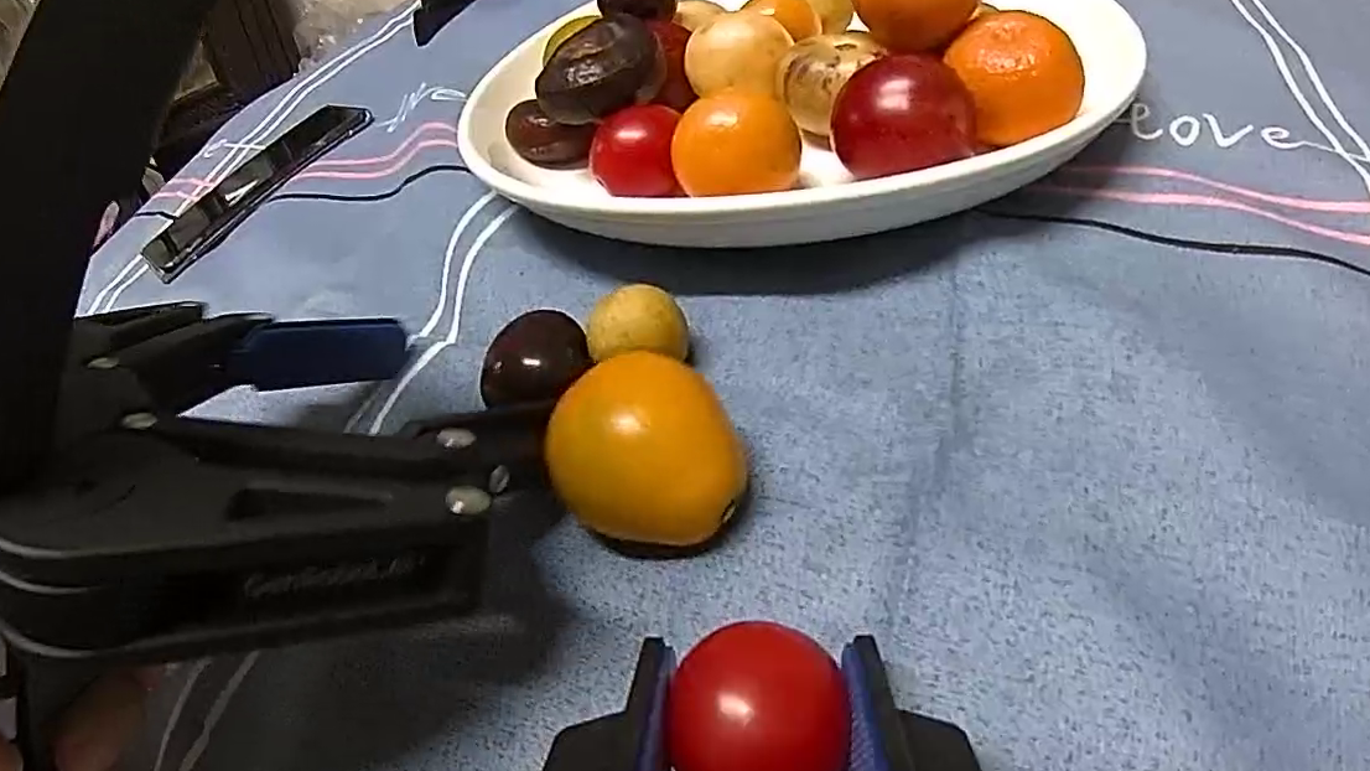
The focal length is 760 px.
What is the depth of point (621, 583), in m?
0.153
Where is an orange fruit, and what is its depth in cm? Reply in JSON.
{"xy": [645, 445], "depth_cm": 14.2}
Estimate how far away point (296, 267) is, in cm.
27.3
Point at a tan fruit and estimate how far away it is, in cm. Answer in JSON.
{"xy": [636, 321], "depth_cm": 17.5}
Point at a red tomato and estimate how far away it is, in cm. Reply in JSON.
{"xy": [759, 724], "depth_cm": 10.1}
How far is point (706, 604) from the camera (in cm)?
14.7
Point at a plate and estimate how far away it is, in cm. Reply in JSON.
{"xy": [1073, 141], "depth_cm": 17.7}
